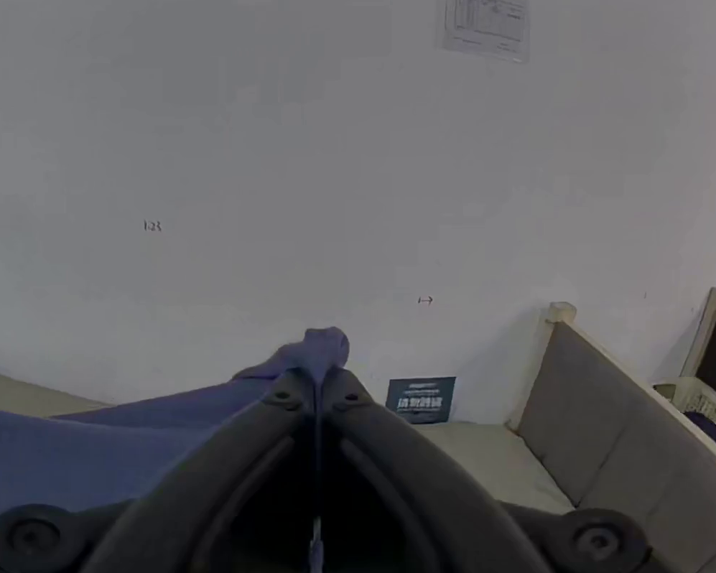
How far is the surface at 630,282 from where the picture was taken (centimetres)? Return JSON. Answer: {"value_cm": 104}
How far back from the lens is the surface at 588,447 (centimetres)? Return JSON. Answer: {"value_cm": 74}
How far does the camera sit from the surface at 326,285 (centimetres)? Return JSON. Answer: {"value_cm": 88}
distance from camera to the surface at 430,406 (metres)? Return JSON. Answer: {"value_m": 1.05}
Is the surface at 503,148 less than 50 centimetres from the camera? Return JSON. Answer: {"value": false}
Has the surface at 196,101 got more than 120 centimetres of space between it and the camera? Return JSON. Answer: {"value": false}
